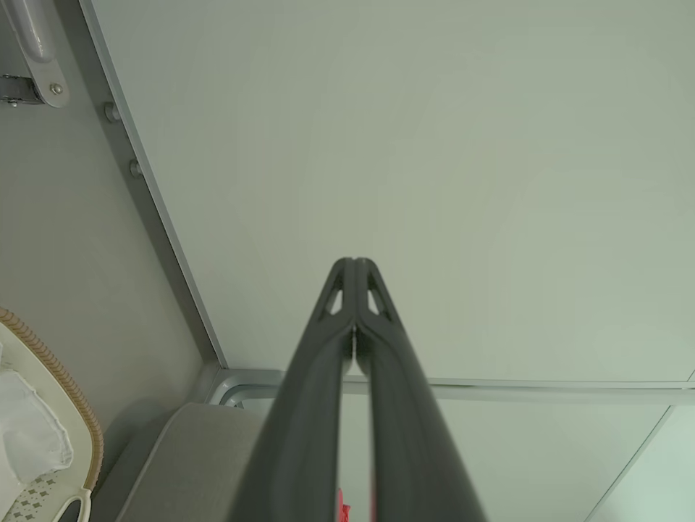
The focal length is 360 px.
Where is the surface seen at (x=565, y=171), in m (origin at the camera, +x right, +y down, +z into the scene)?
(0.352, -0.145, 0.560)

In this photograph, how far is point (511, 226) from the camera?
2.069 feet

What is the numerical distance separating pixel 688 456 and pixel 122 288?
4.979 feet

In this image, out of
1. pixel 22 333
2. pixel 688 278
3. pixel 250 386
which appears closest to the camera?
pixel 22 333

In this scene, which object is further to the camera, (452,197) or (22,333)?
(452,197)

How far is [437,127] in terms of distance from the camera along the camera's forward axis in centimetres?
55.0

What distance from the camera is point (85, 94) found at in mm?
584

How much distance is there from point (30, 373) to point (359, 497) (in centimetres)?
123.6

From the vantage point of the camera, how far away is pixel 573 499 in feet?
3.808

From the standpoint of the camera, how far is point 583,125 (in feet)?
1.694

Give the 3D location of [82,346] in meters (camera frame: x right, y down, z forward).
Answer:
(-0.453, 0.147, 0.590)

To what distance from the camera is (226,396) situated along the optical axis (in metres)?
0.973

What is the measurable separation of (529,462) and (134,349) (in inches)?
44.42

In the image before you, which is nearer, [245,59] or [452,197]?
[245,59]

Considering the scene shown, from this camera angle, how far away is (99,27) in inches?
20.08

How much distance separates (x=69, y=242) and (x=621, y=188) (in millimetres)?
910

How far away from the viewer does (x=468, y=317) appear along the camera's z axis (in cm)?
77.2

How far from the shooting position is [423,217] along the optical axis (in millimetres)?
647

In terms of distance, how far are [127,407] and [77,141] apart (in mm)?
510

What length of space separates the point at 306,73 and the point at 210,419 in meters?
0.631

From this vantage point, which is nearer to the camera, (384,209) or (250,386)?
(384,209)

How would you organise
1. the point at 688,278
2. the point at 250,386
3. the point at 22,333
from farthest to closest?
the point at 250,386
the point at 688,278
the point at 22,333

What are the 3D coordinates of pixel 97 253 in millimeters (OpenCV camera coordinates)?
(-451, -14, 623)
